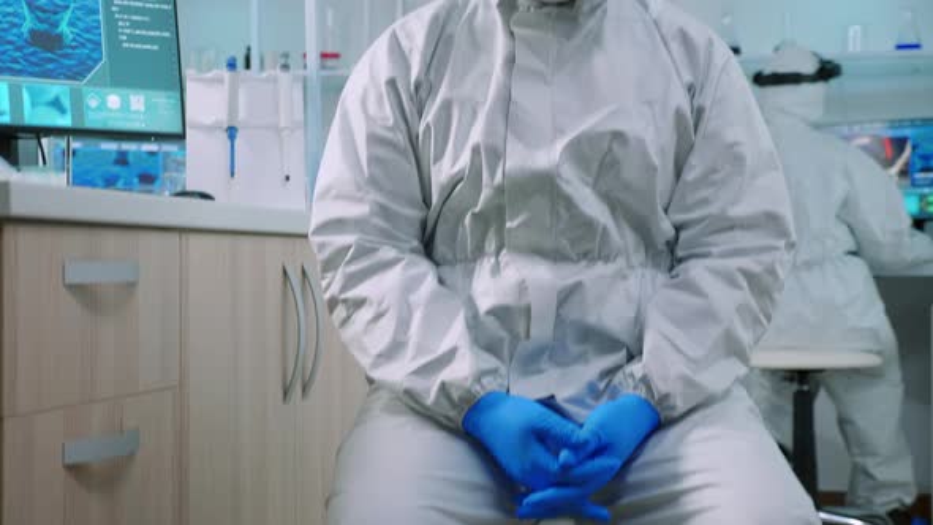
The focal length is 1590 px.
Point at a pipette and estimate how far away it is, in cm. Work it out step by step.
Position in the image: (285, 111)
Opposite edges: (283, 52), (285, 181)
Apparent size = √((285 - 283)² + (181 - 52)²) = 129 px
Actual size ≈ 24.8 cm
Depth = focal length · actual size / apparent size = 1590 · 24.8 / 129 = 305.7 cm
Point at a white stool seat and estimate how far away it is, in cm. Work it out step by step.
Position in the image: (813, 359)
Opposite edges: (751, 358), (881, 359)
Apparent size = √((881 - 751)² + (359 - 358)²) = 130 px
Actual size ≈ 28.7 cm
Depth = focal length · actual size / apparent size = 1590 · 28.7 / 130 = 351.0 cm
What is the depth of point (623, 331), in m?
2.16
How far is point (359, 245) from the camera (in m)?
2.16
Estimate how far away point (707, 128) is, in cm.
221.1
